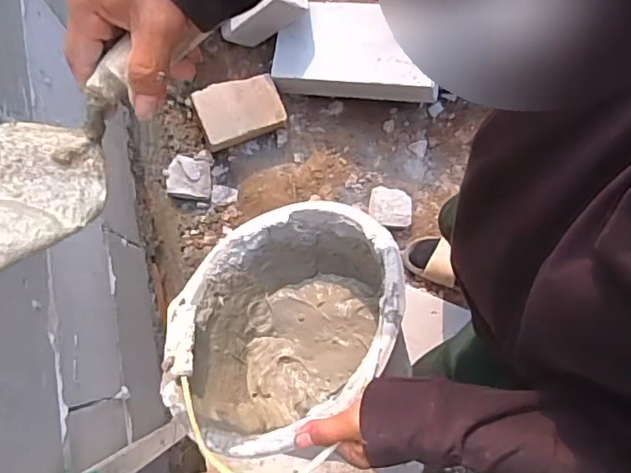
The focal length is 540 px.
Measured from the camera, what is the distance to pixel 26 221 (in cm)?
33.0

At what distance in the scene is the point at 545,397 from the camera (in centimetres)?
40.6

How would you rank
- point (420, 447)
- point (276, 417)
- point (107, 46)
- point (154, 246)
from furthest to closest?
1. point (154, 246)
2. point (276, 417)
3. point (420, 447)
4. point (107, 46)

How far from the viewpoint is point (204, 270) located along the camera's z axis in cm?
63.0

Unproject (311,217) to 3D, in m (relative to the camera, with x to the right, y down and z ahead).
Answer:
(-0.005, -0.023, 0.644)

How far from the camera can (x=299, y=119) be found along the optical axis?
1380mm

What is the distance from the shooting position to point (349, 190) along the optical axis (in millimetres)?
1346

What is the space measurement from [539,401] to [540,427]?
0.02 meters

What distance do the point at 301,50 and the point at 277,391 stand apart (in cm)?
89.4

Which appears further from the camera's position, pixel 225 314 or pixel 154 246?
pixel 154 246

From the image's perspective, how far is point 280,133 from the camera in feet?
4.48

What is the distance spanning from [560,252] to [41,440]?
562 millimetres

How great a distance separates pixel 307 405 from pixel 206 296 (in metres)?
0.18

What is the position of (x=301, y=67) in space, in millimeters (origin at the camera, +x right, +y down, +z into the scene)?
(-32, -406, 1291)

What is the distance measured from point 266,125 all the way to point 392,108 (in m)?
0.33

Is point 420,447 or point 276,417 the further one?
point 276,417

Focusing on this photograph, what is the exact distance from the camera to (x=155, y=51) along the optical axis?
1.057ft

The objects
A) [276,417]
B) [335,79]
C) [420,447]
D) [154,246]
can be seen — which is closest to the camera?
[420,447]

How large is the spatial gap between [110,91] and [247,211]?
3.169 ft

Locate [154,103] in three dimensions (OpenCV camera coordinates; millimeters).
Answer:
(-101, -83, 340)

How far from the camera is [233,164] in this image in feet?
4.42

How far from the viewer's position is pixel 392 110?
4.545 ft

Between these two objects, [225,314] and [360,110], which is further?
[360,110]
